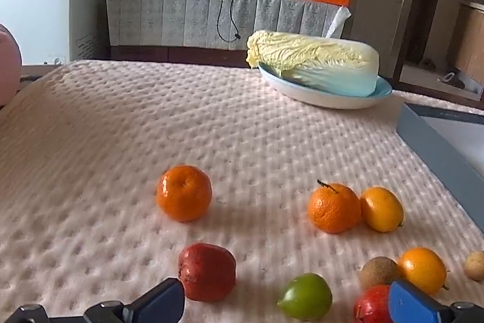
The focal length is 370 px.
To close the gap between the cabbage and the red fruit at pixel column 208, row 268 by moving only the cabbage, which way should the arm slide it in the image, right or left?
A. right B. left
B
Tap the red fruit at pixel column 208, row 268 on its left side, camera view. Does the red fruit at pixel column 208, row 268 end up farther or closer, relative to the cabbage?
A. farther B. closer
B
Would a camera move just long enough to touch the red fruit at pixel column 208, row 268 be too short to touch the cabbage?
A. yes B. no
A
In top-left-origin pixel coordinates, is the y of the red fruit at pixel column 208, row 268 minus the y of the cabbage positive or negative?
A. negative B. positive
B
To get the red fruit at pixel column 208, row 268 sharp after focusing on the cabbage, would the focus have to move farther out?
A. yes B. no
B
